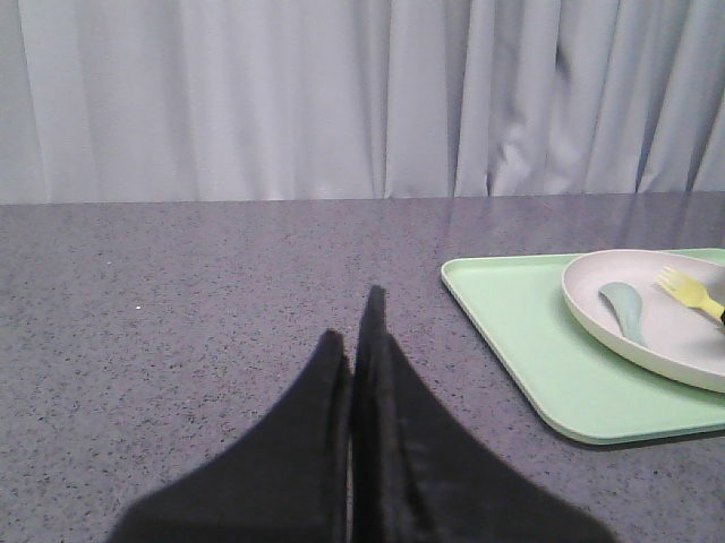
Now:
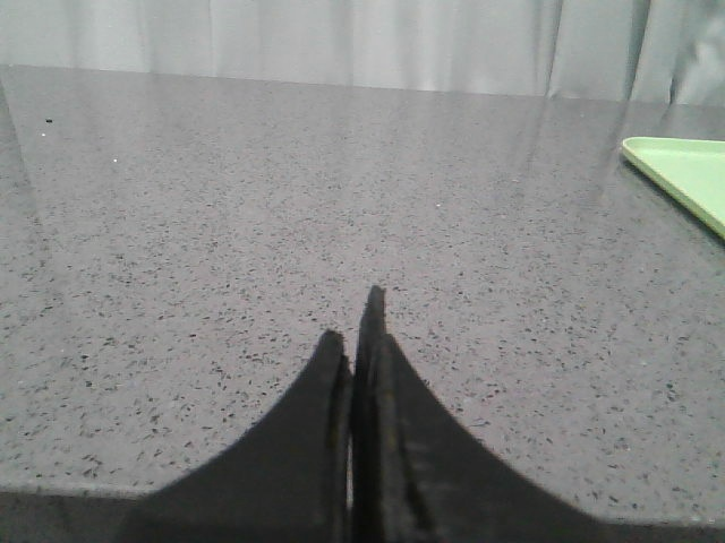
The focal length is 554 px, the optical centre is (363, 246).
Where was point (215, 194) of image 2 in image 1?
[47, 397]
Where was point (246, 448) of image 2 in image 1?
on the gripper
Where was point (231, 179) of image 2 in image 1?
[65, 369]
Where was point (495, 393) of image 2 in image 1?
out of view
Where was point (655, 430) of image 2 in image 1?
out of view
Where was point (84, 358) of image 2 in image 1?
out of view
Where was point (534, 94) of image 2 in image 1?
[372, 197]
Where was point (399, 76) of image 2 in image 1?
[245, 187]
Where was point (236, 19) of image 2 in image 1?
[67, 146]
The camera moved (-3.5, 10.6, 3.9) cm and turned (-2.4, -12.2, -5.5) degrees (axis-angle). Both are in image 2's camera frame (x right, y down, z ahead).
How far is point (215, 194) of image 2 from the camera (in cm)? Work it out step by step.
In image 1: (47, 397)
Lens distortion: small
Corrected for the turn = (47, 397) rotated by (2.4, 12.2, 5.5) degrees = (180, 337)
Parallax in y = 337 − 194 = 143 px
Pixels from centre = 337 − 246 = 91 px
Depth = (focal length × move down − pixels from centre × move ahead) / parallax = (554 × 10.6 − 91 × 3.9) / 143 = (5872.4 − 354.9) / 143 = 5517.5 / 143 = 38.6 cm
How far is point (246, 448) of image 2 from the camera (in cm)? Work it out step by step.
In image 1: it moves with the camera, so can't triangulate
Depth by eye ≈ 7.2 cm
